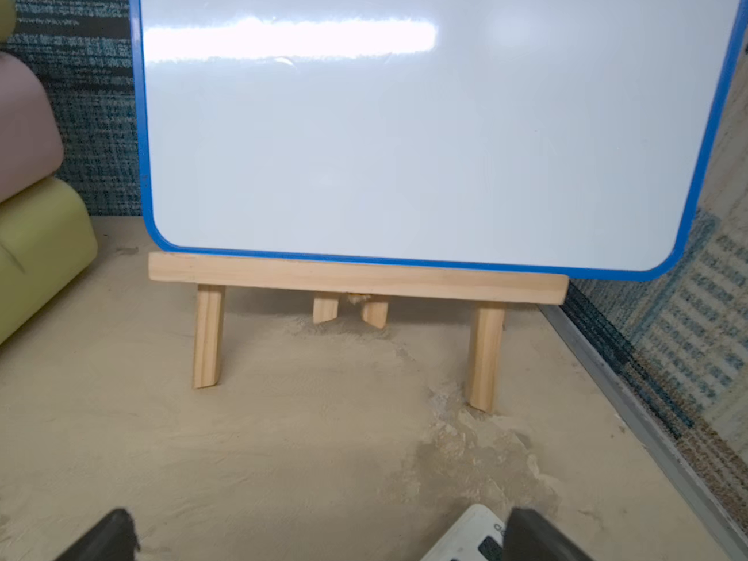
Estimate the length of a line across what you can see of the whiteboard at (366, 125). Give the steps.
Real size ≈ 29.9 cm
Edges: (138, 125), (716, 125)
Size in the image = 716 − 138 = 578 px
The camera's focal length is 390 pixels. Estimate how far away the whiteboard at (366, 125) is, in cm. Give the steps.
Depth = focal length × real size / size in the image = 390 × 29.9 / 578 = 20.2 cm
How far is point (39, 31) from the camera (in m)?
0.369
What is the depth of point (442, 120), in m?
0.201
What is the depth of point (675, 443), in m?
0.288
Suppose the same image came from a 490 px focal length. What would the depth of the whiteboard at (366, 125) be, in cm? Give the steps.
Depth = focal length × real size / size in the image = 490 × 29.9 / 578 = 25.3 cm
